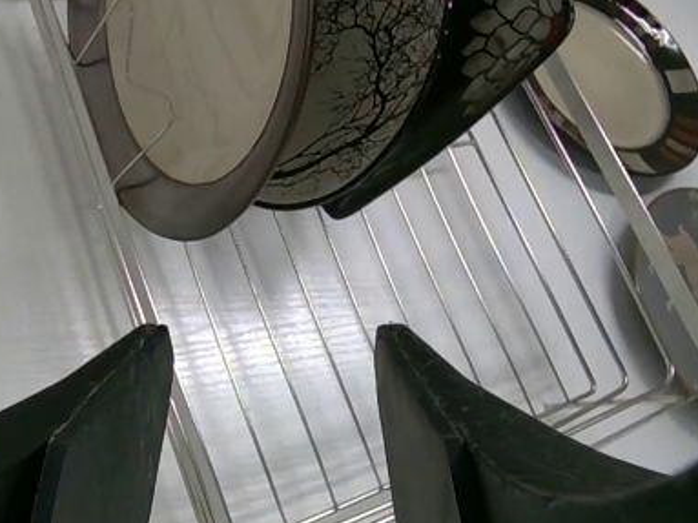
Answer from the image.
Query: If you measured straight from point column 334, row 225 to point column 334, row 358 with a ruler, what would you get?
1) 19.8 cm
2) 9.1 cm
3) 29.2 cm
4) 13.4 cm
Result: 2
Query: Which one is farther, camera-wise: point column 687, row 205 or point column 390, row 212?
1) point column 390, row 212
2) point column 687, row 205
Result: 2
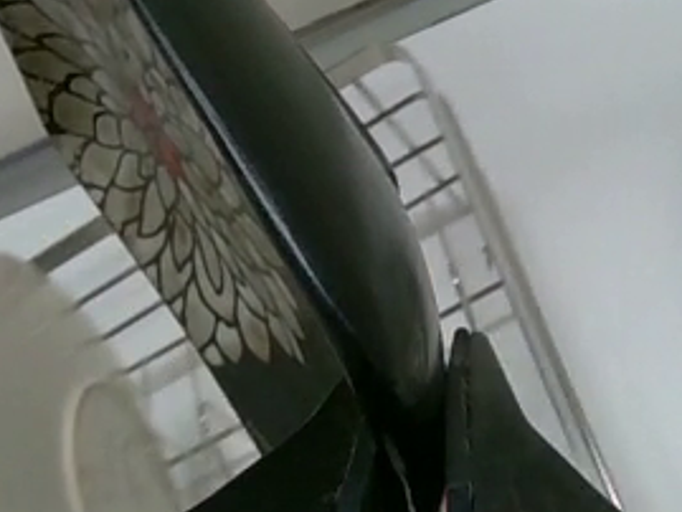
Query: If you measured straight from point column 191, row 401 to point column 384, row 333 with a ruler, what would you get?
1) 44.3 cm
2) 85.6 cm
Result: 1
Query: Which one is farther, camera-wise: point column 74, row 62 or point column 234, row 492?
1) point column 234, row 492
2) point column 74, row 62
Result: 2
